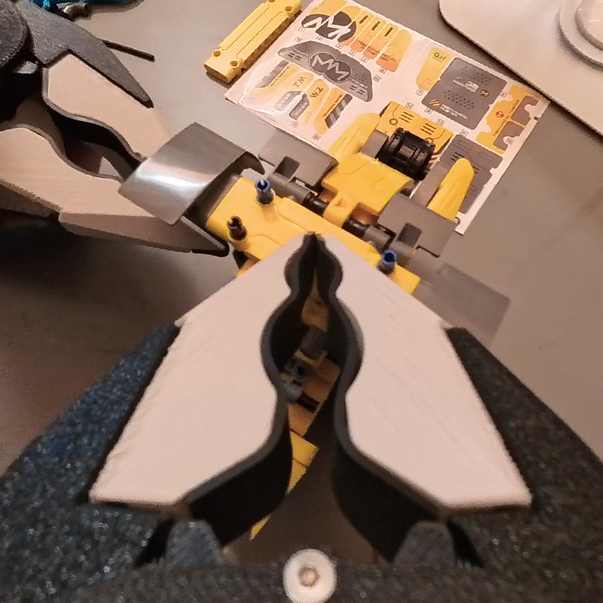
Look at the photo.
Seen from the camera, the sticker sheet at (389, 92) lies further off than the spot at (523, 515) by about 25.6 centimetres.
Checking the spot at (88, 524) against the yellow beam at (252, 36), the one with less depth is the spot at (88, 524).
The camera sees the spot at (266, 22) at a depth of 33.4 centimetres.
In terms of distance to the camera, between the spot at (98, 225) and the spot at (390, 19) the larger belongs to the spot at (390, 19).
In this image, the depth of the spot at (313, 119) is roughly 31.5 centimetres.
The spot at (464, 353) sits 8.8 centimetres from the camera.
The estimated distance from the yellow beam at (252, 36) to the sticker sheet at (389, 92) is 10.8 centimetres.
